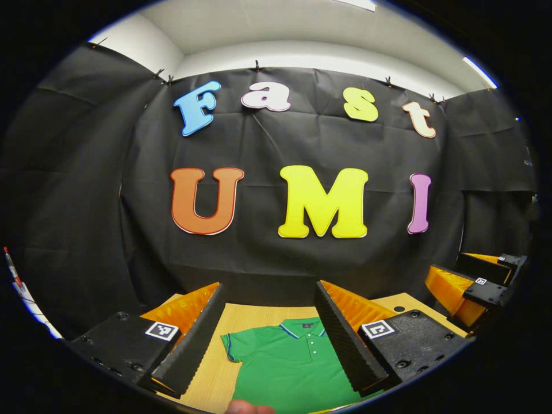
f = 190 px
Input: Where along the depth axis is the light wooden table @ (251, 316), counting from the camera? Answer in inches. No need to be exact.
Output: Seen from the camera, the light wooden table @ (251, 316) lies at a depth of 22 inches.
Input: camera to the spot at pixel (231, 301) distance pls
Answer in inches. No need to be exact.
Output: The spot at pixel (231, 301) is at a depth of 25 inches.
Input: Camera distance of the spot at pixel (225, 131)? Answer in inches. No need to be exact.
Output: The depth of the spot at pixel (225, 131) is 27 inches.
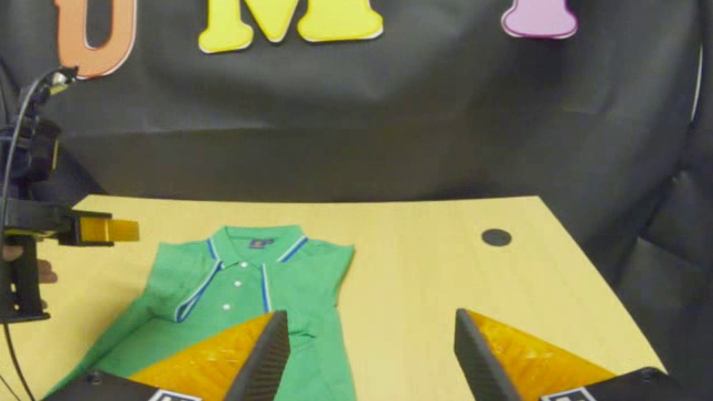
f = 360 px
Input: Where along the depth axis is the spot at pixel (169, 204), counting from the camera? Answer in inches. No need to be exact.
Output: Seen from the camera, the spot at pixel (169, 204) lies at a depth of 28 inches.
Input: camera to the table @ (423, 277) distance pls
Answer in inches. No need to be exact.
Output: The table @ (423, 277) is at a depth of 20 inches.
Input: Camera distance of the spot at pixel (551, 52)? Answer in inches. No need to be exact.
Output: The depth of the spot at pixel (551, 52) is 21 inches.
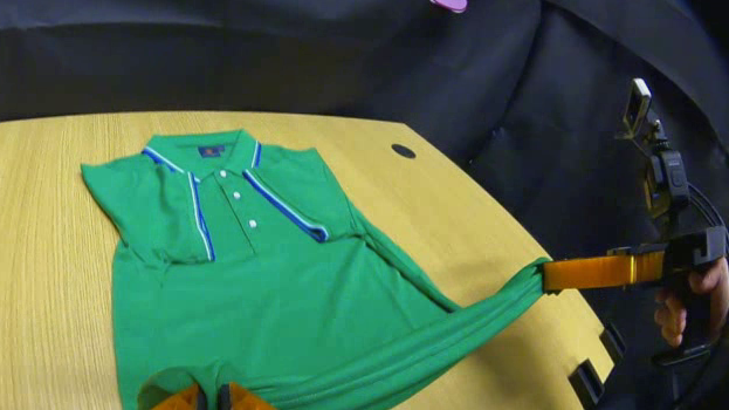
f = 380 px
Input: Where along the depth axis is the spot at pixel (322, 245), counting from the camera? Answer in inches. No need to be exact.
Output: Seen from the camera, the spot at pixel (322, 245) lies at a depth of 16 inches.
Input: camera to the spot at pixel (406, 404) distance pls
Answer in inches. No need to be exact.
Output: The spot at pixel (406, 404) is at a depth of 11 inches.
Input: Camera distance of the spot at pixel (33, 259)? Answer in inches. No need to be exact.
Output: The depth of the spot at pixel (33, 259) is 9 inches.
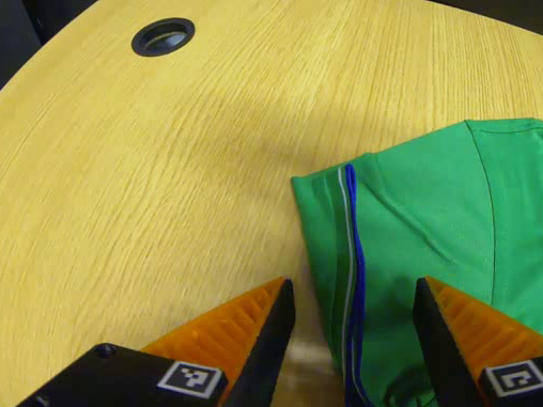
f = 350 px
Input: Where along the depth axis is the green polo shirt @ (533, 241), counting from the camera? Answer in inches. No need to be exact.
Output: Seen from the camera, the green polo shirt @ (533, 241) lies at a depth of 6 inches.
Input: camera to the spot at pixel (220, 55) distance pls
Answer in inches. No need to be exact.
Output: The spot at pixel (220, 55) is at a depth of 9 inches.
Input: Camera distance of the tabletop @ (127, 187)? Answer in inches. No need to be exact.
Output: The depth of the tabletop @ (127, 187) is 7 inches.
